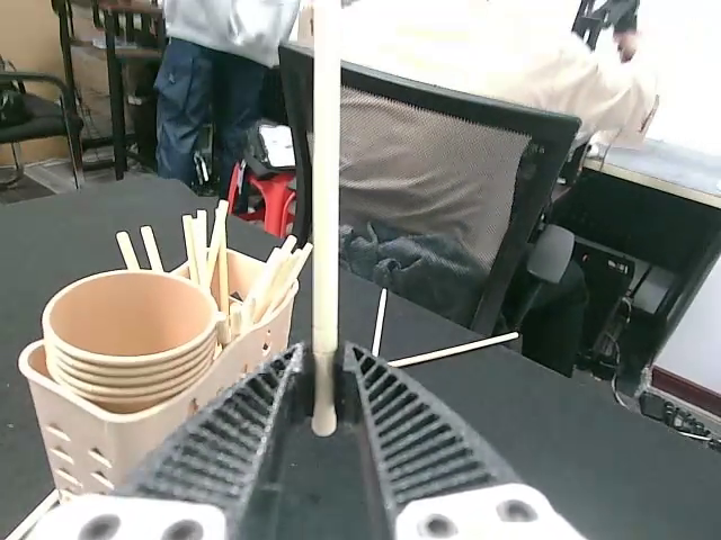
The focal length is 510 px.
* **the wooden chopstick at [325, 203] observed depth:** 12.5 cm
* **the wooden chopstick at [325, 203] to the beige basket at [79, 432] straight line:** 17.9 cm
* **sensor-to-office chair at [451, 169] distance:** 81.0 cm
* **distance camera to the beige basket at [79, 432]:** 22.8 cm
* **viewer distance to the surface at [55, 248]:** 59.1 cm
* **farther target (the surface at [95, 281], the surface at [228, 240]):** the surface at [228, 240]
